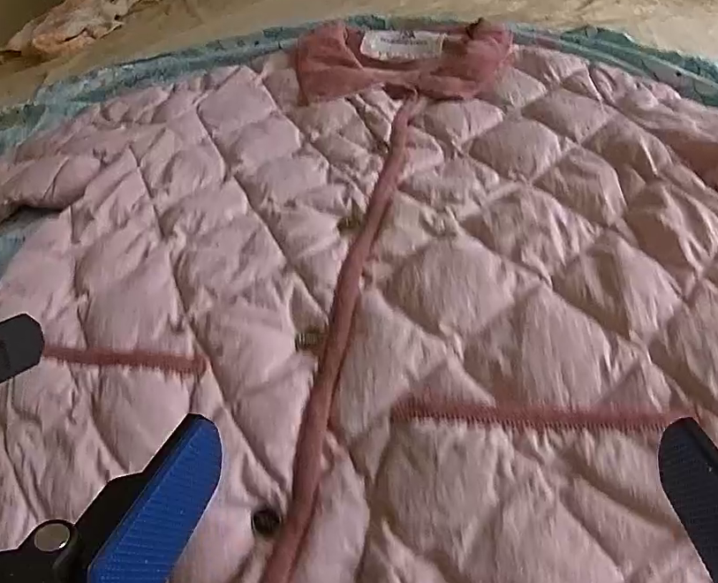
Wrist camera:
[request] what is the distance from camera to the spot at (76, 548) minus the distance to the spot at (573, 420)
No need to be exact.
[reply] -15 centimeters
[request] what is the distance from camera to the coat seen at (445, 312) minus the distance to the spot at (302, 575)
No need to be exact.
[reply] 8 centimeters
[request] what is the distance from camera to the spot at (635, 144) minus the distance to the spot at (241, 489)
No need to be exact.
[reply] 13 centimeters
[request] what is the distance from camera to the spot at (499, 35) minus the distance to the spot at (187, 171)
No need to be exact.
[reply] 9 centimeters
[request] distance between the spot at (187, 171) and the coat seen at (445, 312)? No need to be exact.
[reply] 25 centimeters
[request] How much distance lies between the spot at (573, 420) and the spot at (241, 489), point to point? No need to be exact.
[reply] 15 centimeters
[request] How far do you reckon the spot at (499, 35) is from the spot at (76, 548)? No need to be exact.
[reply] 57 centimeters
